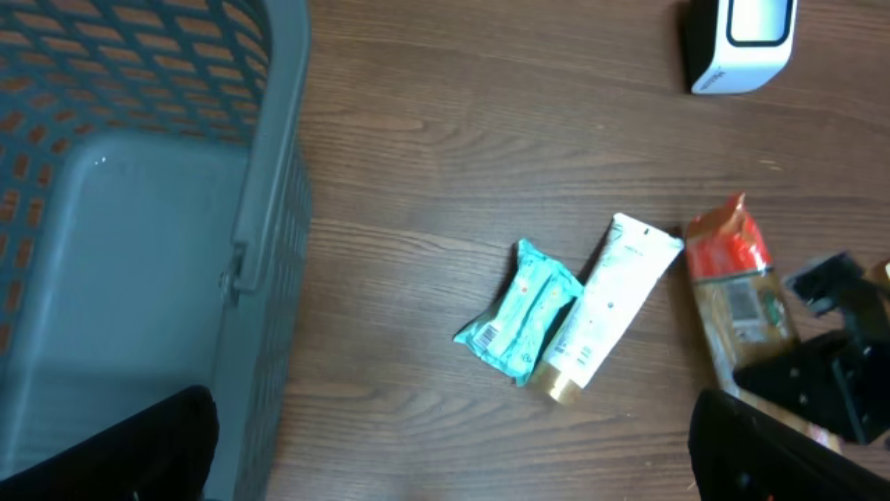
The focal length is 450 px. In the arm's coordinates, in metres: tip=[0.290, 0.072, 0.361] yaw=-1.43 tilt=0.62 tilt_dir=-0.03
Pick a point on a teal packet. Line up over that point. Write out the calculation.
Teal packet: pixel (502, 336)
Where the gripper would land: (403, 338)
Error right in the image ≈ 0.095 m
Error up in the image ≈ 0.004 m
Image right, in the arm's axes = (cos(yaw), sin(yaw)) = (cos(-1.43), sin(-1.43)) = (0.140, -0.990)
Image up, in the arm's axes = (-sin(yaw), cos(yaw)) = (0.990, 0.140)
Move = error right × image right + error up × image up = 0.095 × (0.140, -0.990) + 0.004 × (0.990, 0.140) = (0.017, -0.093) m
New position = tip + move = (0.290, 0.072) + (0.017, -0.093) = (0.307, -0.021) m
Distance to move = √(0.017² + (-0.093)²) = 0.095 m
Lined up before the move (within 0.02 m)? 0.095 ≥ 0.02, so no
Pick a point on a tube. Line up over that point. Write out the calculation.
Tube: pixel (641, 249)
Where the gripper would land: (403, 338)
Error right in the image ≈ 0.240 m
Error up in the image ≈ 0.091 m
Image right, in the arm's axes = (cos(yaw), sin(yaw)) = (cos(-1.43), sin(-1.43)) = (0.140, -0.990)
Image up, in the arm's axes = (-sin(yaw), cos(yaw)) = (0.990, 0.140)
Move = error right × image right + error up × image up = 0.240 × (0.140, -0.990) + 0.091 × (0.990, 0.140) = (0.124, -0.225) m
New position = tip + move = (0.290, 0.072) + (0.124, -0.225) = (0.414, -0.153) m
Distance to move = √(0.124² + (-0.225)²) = 0.257 m
Lined up before the move (within 0.02 m)? 0.257 ≥ 0.02, so no
